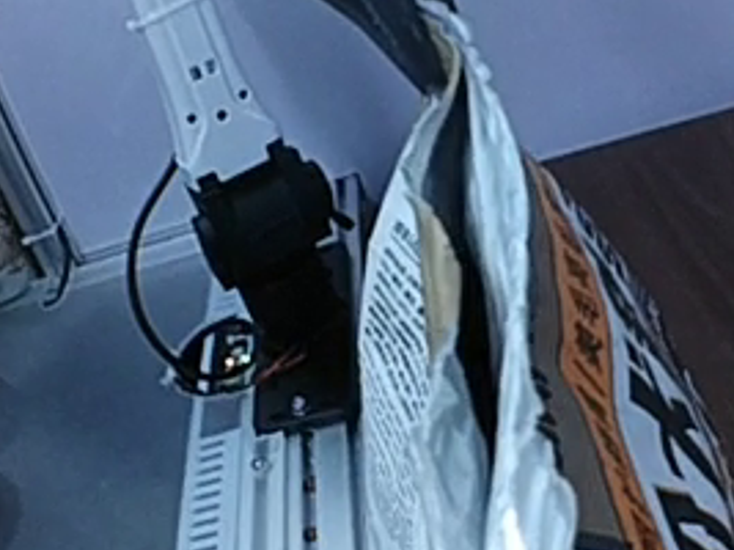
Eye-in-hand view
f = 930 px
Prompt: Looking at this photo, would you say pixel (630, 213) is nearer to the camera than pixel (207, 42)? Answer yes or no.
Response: No

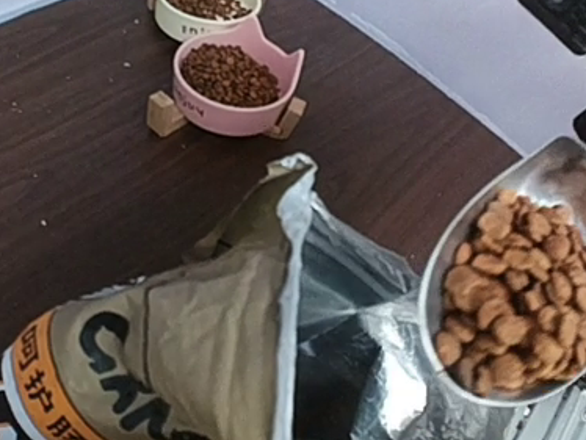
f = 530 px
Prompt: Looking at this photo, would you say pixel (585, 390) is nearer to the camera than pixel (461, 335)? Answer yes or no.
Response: No

